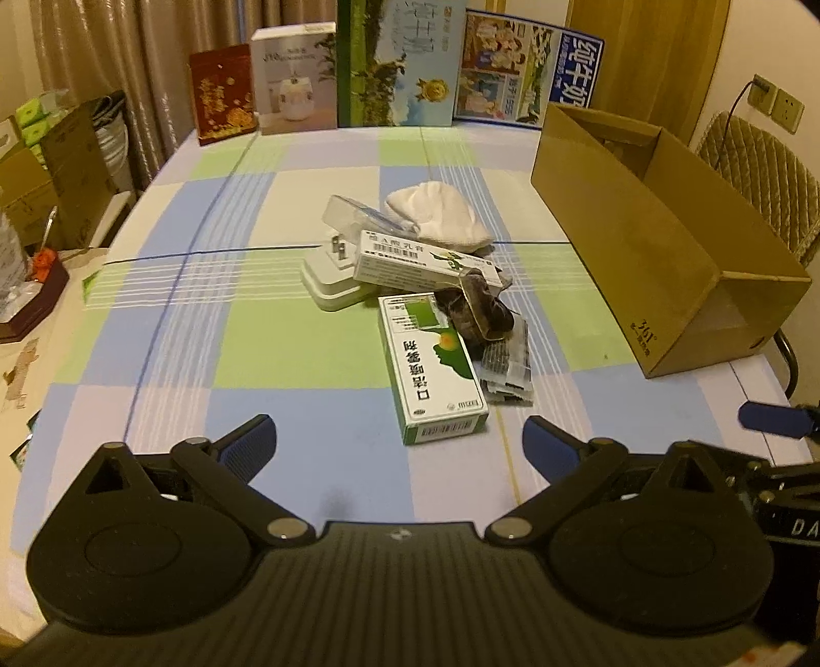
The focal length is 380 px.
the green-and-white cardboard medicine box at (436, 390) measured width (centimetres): 5.7
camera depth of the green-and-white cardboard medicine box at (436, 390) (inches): 9.9
